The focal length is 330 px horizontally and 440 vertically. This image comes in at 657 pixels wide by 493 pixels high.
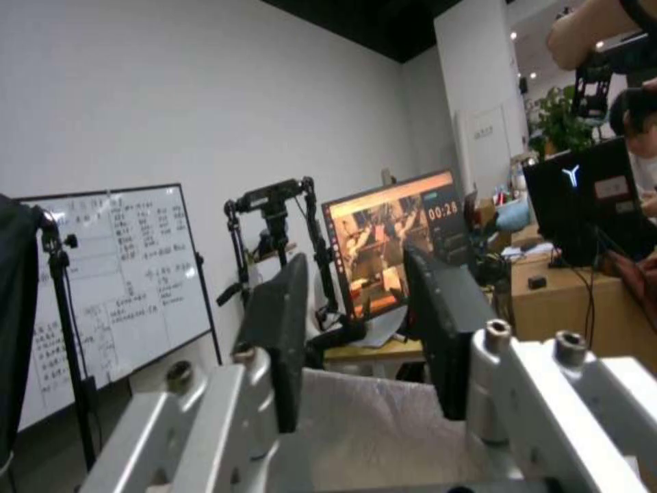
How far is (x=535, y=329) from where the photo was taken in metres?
1.052

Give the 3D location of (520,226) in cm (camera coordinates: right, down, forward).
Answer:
(96.7, -11.4, 167.6)

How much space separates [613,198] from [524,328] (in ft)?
1.243

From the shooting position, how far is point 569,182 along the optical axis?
103.4 cm

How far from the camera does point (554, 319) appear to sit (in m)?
1.022

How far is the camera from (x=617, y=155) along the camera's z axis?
937mm

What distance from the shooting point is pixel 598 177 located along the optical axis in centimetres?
98.0

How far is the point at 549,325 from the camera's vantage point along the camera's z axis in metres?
1.033

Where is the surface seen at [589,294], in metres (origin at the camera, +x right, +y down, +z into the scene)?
(0.762, 0.083, 0.968)

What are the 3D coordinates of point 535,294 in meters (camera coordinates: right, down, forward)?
(0.646, 0.088, 1.039)

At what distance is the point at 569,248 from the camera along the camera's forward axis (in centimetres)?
110.0

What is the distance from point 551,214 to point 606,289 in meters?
0.236

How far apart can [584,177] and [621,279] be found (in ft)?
0.795

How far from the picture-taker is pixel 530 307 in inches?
41.34

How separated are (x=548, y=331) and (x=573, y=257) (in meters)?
0.216

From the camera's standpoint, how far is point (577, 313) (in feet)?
3.246
